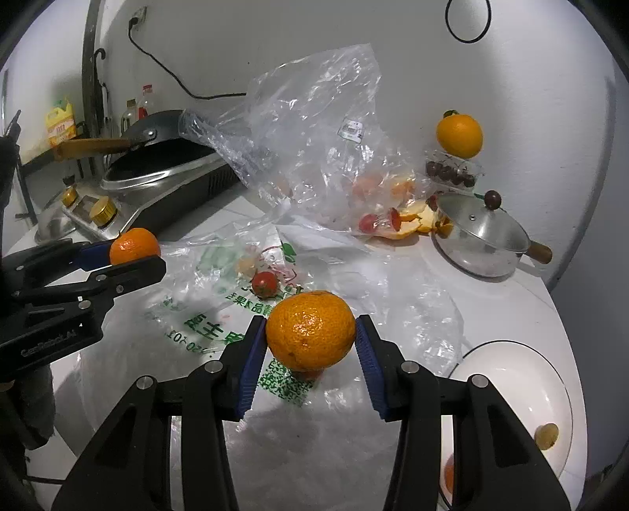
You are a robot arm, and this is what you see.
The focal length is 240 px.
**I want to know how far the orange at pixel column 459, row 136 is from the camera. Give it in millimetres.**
about 338 mm

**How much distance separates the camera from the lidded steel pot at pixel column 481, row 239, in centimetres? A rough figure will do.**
about 25 cm

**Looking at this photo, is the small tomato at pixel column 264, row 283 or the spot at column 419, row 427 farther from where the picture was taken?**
the small tomato at pixel column 264, row 283

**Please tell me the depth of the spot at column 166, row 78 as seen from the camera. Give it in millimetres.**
about 511 mm

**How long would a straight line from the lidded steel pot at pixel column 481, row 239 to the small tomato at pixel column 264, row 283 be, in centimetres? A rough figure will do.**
about 26 cm

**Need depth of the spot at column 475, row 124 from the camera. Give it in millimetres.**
about 323 mm

